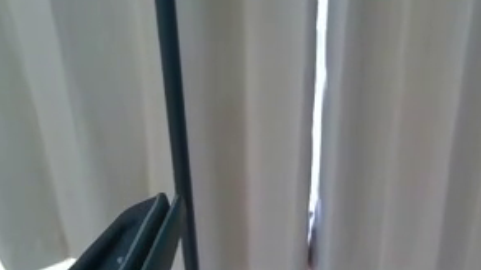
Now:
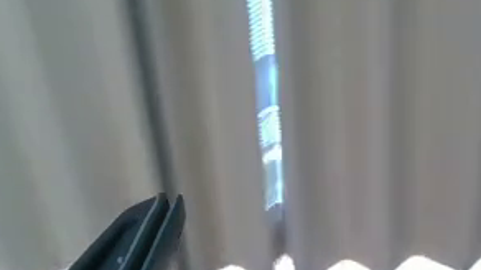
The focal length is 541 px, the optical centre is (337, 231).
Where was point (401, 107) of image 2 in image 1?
[471, 128]
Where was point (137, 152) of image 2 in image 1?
[158, 144]
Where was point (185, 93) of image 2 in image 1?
[220, 83]
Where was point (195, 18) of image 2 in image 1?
out of view
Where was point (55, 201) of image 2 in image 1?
[64, 186]
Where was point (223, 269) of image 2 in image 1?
out of view
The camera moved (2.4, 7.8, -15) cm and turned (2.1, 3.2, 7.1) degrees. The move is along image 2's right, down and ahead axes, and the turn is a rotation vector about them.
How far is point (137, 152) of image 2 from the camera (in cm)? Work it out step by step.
Same point in image 1: (158, 144)
Lens distortion: small
Without the rotation = (158, 144) rotated by (-2.1, -3.2, -7.1) degrees = (116, 188)
Shift in y = 188 - 152 = 36 px
Pixels from centre = 188 - 231 = -43 px
Depth = (focal length × move down - pixels from centre × move ahead) / shift = (541 × 7.8 - (-43) × (-15)) / 36 = (4219.8 - 645) / 36 = 3574.8 / 36 = 99.3 cm
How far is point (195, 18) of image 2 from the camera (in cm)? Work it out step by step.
Same point in image 1: out of view, so can't triangulate
Depth by eye ≈ 91.7 cm
